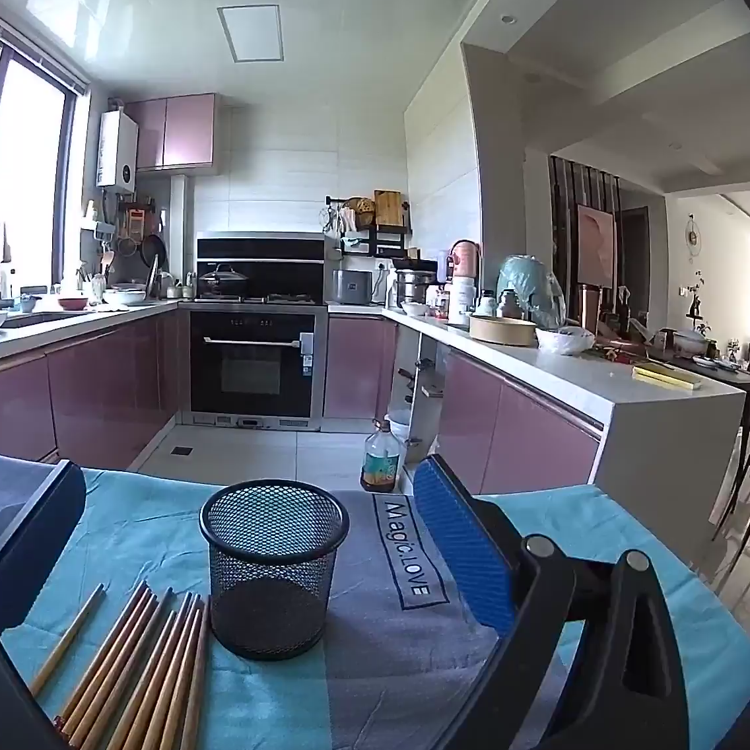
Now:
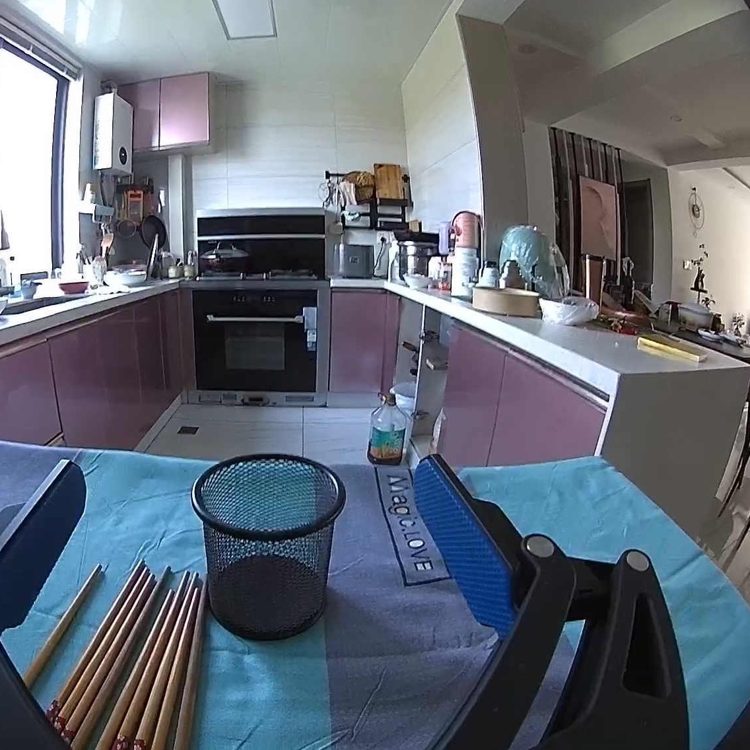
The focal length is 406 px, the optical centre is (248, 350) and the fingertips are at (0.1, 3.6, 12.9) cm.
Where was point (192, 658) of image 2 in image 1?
[195, 678]
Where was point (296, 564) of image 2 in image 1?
[299, 588]
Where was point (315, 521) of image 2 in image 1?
[320, 546]
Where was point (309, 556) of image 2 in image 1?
[312, 581]
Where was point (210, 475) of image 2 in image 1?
[217, 499]
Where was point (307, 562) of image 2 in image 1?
[310, 586]
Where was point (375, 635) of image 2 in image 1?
[374, 657]
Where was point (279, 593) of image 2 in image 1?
[281, 616]
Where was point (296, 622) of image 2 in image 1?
[297, 644]
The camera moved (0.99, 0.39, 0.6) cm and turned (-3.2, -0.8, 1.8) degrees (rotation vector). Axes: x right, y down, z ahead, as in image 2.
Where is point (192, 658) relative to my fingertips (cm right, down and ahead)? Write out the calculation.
Same point in image 1: (195, 678)
Lens distortion: too large to triangulate
Estimated depth ≈ 19.1 cm
Right of the camera ≈ -3.4 cm
Down from the camera ≈ 18.6 cm
Offset = (right, down, depth) - fingertips = (-3.4, 18.6, 19.1) - (0.1, 3.6, 12.9) = (-3.5, 15.0, 6.2) cm
Would the fingertips close on that exact spot? no
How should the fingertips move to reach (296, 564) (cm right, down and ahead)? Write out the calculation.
Same point in image 1: (299, 588)
Lens distortion: too large to triangulate
Estimated depth ≈ 20.1 cm
Right of the camera ≈ 2.7 cm
Down from the camera ≈ 11.8 cm
Offset = (right, down, depth) - fingertips = (2.7, 11.8, 20.1) - (0.1, 3.6, 12.9) = (2.6, 8.2, 7.2) cm
Would the fingertips close on that exact spot? no
